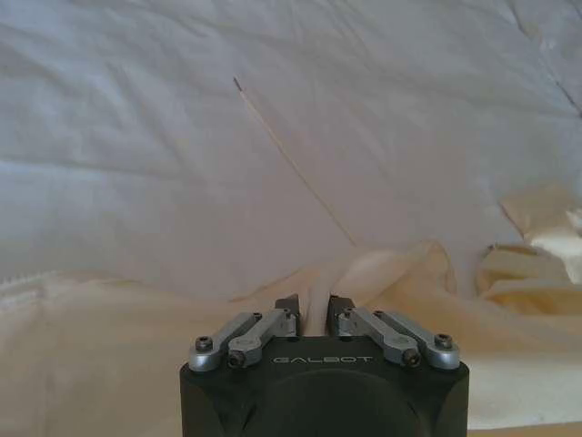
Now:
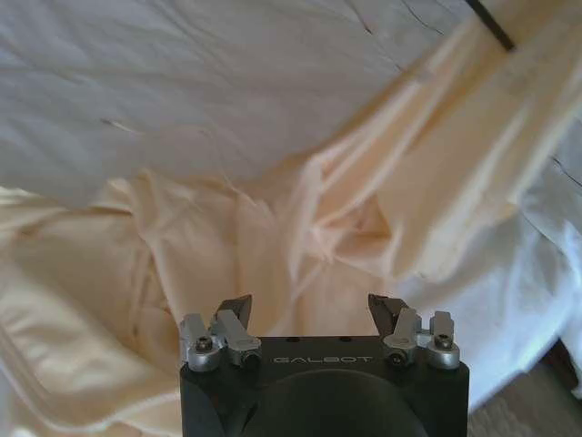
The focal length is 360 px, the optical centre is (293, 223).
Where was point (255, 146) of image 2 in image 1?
[395, 155]
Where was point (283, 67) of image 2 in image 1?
[431, 62]
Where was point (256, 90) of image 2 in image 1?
[401, 84]
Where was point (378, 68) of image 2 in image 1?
[539, 83]
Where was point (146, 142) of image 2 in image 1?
[269, 125]
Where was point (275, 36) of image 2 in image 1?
[424, 23]
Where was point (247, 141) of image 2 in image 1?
[387, 147]
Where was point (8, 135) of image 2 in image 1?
[108, 84]
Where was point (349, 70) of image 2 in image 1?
[506, 79]
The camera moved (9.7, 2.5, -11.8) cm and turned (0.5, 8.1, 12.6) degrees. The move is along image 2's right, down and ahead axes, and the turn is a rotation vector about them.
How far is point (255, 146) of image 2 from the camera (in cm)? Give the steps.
In image 1: (395, 155)
Lens distortion: small
With the camera's turn undone = (395, 155) rotated by (-0.5, -8.1, -12.6) degrees = (326, 145)
Parallax in x = 326 - 255 = 71 px
Pixels from centre = 326 - 293 = 33 px
Depth = (focal length * move right - pixels from centre * move ahead) / parallax = (360 * 9.7 - 33 * (-11.8)) / 71 = (3492 - (-389.4)) / 71 = 3881.4 / 71 = 54.7 cm
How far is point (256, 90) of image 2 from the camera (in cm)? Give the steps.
In image 1: (401, 84)
Lens distortion: small
With the camera's turn undone = (401, 84) rotated by (-0.5, -8.1, -12.6) degrees = (316, 77)
Parallax in x = 316 - 256 = 60 px
Pixels from centre = 316 - 293 = 23 px
Depth = (focal length * move right - pixels from centre * move ahead) / parallax = (360 * 9.7 - 23 * (-11.8)) / 60 = (3492 - (-271.4)) / 60 = 3763.4 / 60 = 62.7 cm
